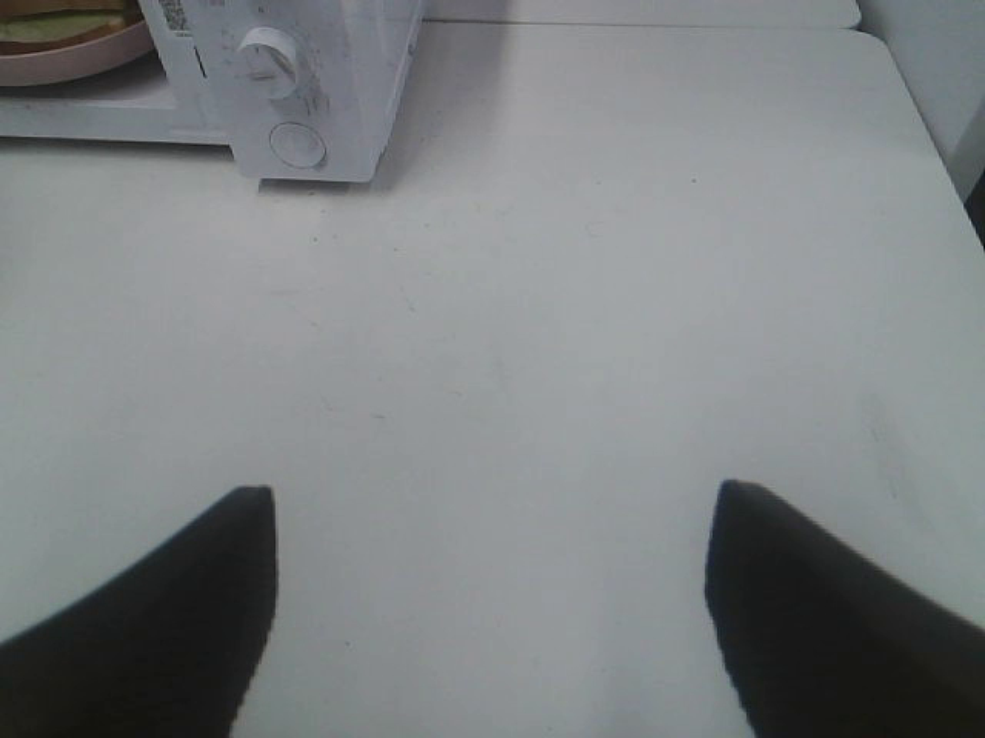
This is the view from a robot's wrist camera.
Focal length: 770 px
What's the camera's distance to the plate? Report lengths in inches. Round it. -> 20
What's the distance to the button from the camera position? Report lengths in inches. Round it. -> 20
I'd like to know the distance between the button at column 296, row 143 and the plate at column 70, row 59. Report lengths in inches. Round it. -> 6
